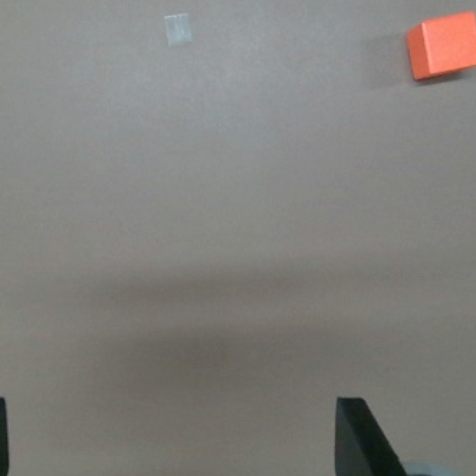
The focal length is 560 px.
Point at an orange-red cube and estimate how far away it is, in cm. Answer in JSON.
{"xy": [445, 40], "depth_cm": 51.3}
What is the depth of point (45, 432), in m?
0.602
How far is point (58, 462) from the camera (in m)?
0.604
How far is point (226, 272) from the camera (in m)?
0.581
